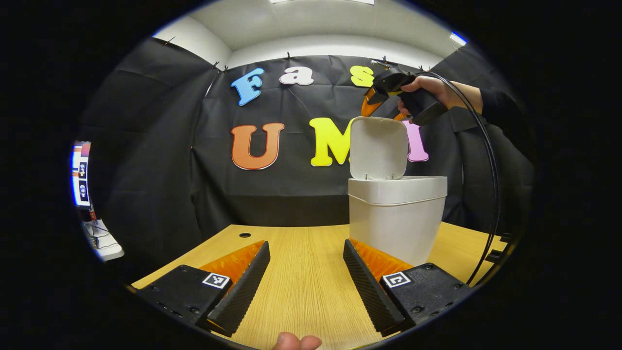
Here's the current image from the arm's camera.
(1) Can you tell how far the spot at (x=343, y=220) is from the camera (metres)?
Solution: 0.770 m
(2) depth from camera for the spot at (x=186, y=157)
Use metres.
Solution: 0.666 m
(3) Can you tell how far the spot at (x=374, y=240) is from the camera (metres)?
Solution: 0.246 m
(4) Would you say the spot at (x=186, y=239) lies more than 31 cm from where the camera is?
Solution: yes
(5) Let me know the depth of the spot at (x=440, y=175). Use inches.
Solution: 27.3 in
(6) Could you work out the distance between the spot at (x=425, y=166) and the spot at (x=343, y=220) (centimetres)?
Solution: 61.4 cm
